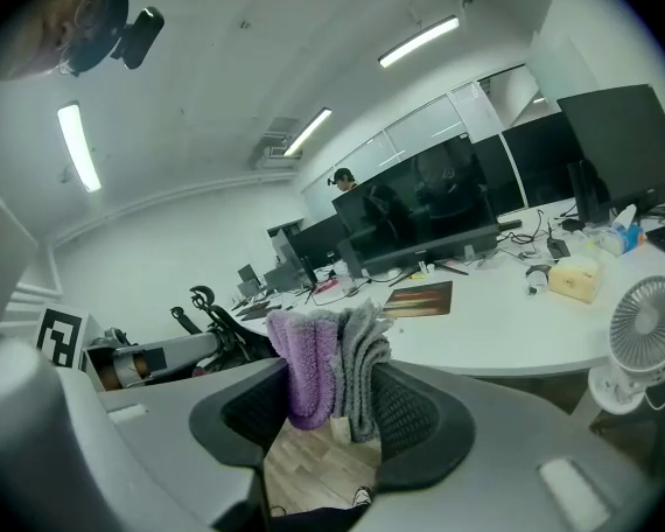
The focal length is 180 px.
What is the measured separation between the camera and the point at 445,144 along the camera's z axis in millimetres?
484

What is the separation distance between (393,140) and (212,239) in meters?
3.699

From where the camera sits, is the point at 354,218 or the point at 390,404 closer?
the point at 390,404

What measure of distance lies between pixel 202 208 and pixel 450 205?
148.66 inches

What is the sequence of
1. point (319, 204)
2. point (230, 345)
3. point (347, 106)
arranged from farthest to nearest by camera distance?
point (319, 204)
point (347, 106)
point (230, 345)

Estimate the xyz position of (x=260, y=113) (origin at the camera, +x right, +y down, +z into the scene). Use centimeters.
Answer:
(-122.1, -264.3, 237.1)

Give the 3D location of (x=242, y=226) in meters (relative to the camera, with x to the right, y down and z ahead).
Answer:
(-1.829, -0.799, 3.298)

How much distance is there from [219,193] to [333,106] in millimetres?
2895

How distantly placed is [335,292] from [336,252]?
0.571 m

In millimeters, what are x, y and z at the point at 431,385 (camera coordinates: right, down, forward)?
(42, 51, 61)

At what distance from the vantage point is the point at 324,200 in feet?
13.142

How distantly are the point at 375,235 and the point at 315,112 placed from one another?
3613 millimetres

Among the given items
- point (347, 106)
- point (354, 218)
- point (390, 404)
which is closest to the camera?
point (390, 404)

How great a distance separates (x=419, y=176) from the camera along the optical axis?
58.3cm

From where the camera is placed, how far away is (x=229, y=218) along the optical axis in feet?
10.314

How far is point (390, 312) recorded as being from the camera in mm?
588

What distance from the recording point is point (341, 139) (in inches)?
123.36

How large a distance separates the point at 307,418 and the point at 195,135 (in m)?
3.594

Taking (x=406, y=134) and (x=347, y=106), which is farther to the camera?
(x=347, y=106)

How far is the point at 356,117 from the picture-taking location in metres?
2.756

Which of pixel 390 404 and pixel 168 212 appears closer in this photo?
pixel 390 404

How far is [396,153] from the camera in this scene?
8.875 ft

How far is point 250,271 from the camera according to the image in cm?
250.4
